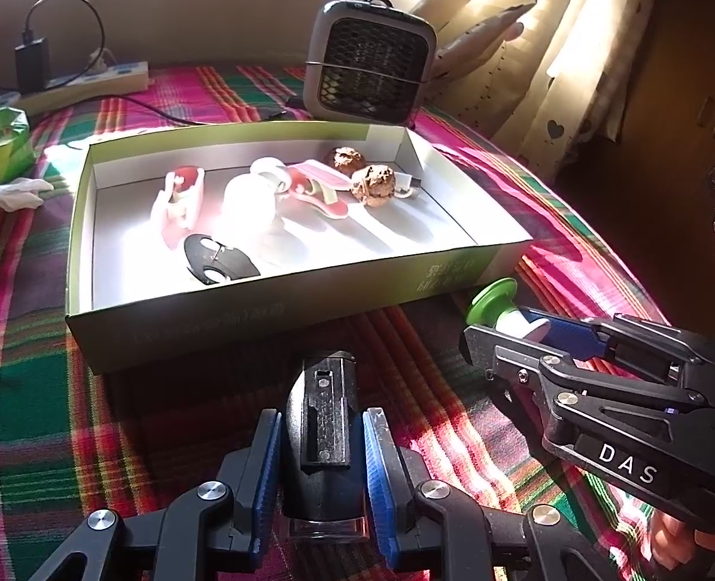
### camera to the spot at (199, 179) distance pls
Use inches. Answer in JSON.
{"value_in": 7.4}

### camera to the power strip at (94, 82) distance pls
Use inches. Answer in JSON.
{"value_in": 11.5}

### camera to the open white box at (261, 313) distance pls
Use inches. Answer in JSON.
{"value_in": 5.3}

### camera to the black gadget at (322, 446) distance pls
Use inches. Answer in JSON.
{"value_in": 4.0}

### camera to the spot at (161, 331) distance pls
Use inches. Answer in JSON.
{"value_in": 4.6}

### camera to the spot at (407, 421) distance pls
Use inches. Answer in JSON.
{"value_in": 5.6}

